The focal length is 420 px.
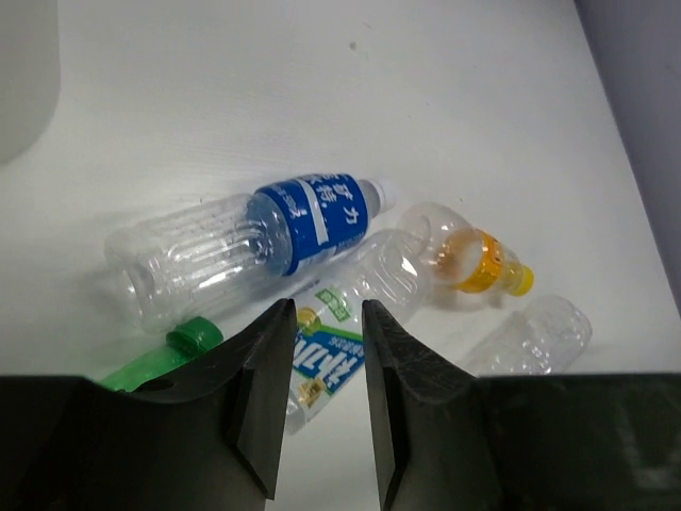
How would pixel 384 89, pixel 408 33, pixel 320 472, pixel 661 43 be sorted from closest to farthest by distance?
pixel 320 472
pixel 384 89
pixel 408 33
pixel 661 43

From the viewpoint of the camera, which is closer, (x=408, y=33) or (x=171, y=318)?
(x=171, y=318)

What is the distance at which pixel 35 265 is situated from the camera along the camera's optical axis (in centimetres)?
24.0

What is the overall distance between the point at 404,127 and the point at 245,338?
361 mm

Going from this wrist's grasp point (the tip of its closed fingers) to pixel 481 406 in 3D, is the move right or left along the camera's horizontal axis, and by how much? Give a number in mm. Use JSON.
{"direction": "right", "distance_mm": 17}

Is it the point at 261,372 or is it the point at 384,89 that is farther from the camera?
the point at 384,89

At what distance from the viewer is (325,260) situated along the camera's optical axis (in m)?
0.291

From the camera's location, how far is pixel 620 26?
697 millimetres

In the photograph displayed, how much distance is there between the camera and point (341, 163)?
36.7 cm

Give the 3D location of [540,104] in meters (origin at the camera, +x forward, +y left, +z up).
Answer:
(0.558, -0.266, 0.212)

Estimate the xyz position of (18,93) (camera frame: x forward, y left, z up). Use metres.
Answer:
(0.246, 0.194, 0.100)

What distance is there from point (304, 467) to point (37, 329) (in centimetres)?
18.5

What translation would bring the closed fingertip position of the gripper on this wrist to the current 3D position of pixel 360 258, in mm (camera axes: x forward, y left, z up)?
(131, -17, 19)

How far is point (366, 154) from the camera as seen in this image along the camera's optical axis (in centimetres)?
38.5

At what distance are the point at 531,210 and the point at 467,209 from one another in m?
0.105

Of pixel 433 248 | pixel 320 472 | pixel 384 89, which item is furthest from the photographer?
pixel 384 89

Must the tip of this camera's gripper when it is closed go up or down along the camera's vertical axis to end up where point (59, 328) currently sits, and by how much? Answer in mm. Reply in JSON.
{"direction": "down", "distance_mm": 22}

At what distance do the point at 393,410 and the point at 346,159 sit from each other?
32.8cm

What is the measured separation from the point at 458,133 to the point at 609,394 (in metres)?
0.462

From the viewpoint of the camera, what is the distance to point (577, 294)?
0.484 meters

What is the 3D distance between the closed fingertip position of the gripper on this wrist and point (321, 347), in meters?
0.100

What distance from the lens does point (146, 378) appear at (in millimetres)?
223

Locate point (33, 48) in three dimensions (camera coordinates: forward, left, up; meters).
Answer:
(0.261, 0.196, 0.135)

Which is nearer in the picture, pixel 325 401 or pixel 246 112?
pixel 325 401

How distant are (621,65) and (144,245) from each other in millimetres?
803

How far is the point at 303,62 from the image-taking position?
14.92 inches

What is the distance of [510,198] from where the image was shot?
1.546 ft
